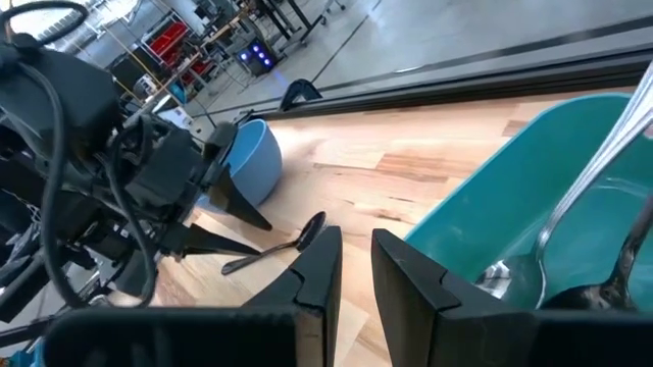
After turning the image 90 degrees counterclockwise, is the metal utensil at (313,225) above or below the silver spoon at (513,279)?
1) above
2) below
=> 2)
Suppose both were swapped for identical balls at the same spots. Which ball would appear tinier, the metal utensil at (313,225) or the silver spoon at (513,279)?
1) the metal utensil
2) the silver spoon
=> 1)
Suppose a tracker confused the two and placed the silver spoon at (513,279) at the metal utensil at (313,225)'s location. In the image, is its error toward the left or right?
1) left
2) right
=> 1)
